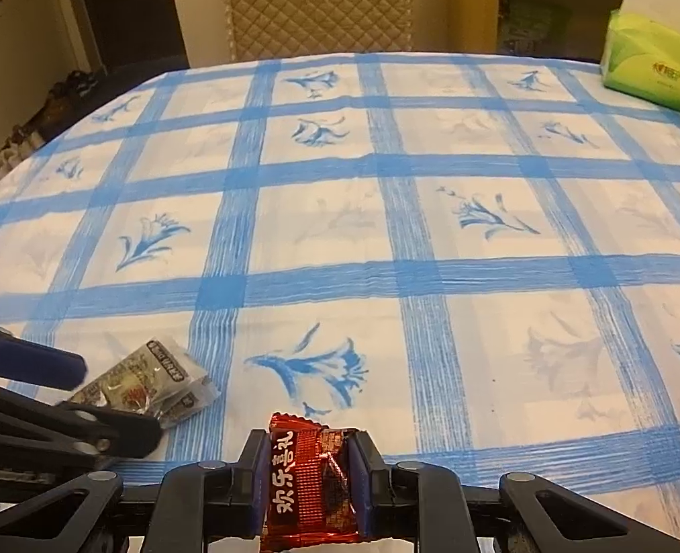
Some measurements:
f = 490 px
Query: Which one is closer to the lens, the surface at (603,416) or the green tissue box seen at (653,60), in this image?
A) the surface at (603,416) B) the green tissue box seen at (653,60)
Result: A
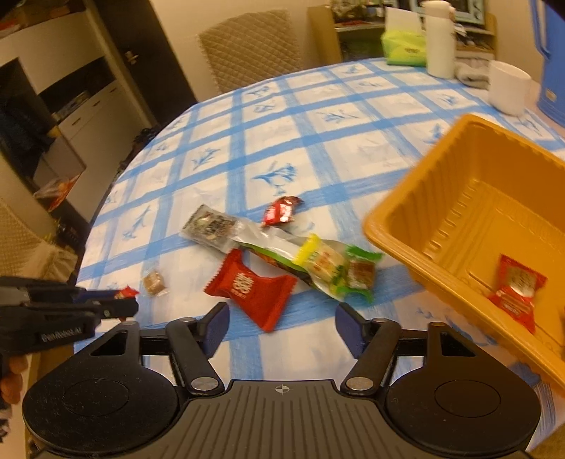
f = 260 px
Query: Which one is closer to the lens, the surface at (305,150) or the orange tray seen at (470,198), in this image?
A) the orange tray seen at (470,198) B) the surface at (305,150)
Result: A
